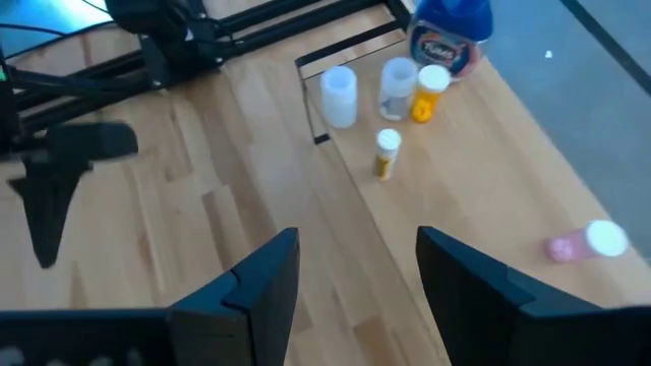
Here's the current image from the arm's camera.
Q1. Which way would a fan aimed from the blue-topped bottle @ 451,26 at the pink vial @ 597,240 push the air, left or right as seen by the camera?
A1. Right.

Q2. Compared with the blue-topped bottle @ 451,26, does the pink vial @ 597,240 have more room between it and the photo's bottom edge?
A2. No.

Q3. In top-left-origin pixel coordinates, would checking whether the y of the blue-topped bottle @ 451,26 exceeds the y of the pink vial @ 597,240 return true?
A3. No.

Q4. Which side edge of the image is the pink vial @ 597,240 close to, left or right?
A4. Right.

